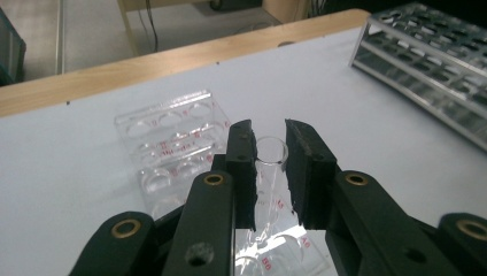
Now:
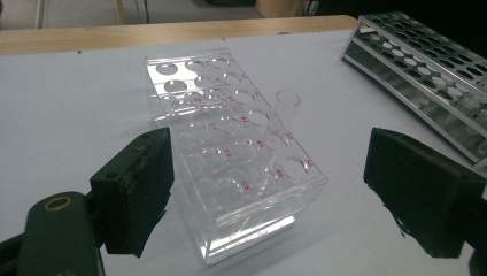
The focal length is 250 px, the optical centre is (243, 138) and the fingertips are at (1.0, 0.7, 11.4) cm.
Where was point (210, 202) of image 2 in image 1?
out of view
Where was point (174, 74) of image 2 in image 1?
[147, 132]
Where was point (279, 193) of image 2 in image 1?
out of view
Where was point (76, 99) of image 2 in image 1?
[62, 159]
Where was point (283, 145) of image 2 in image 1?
[273, 217]
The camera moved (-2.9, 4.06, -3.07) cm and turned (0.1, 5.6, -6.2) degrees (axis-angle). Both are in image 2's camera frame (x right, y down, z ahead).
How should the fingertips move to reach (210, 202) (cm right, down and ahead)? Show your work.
Match in image 1: out of view, so can't triangulate
Estimated depth: about 13.4 cm
Right of the camera = (x - centre x) * depth / focal length = (210 - 243) * 13.4 / 250 = -1.8 cm
Down from the camera = (y - centre y) * depth / focal length = (202 - 138) * 13.4 / 250 = 3.4 cm
Offset = (right, down, depth) - fingertips = (-1.8, 3.4, 13.4) - (1.0, 0.7, 11.4) = (-2.8, 2.7, 2.0) cm
Between the fingers? no
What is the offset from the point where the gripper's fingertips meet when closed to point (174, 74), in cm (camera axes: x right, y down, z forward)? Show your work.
Match in image 1: (147, 132)
Lens distortion: small
With the camera's turn undone = (147, 132) rotated by (-0.1, -5.6, 6.2) degrees = (119, 120)
Shift in x = 119 - 174 = -55 px
Pixels from centre = 119 - 243 = -124 px
Depth = (focal length * move right - pixels from centre * move ahead) / shift = (250 * (-2.9) - (-124) * (-3.07)) / (-55) = (-725 - 380.68) / (-55) = -1105.68 / (-55) = 20.1 cm
Right of the camera = (x - centre x) * depth / focal length = (174 - 243) * 20.1 / 250 = -5.5 cm
Down from the camera = (y - centre y) * depth / focal length = (74 - 138) * 20.1 / 250 = -5.1 cm
Offset = (right, down, depth) - fingertips = (-5.5, -5.1, 20.1) - (1.0, 0.7, 11.4) = (-6.5, -5.8, 8.7) cm
Between the fingers? no
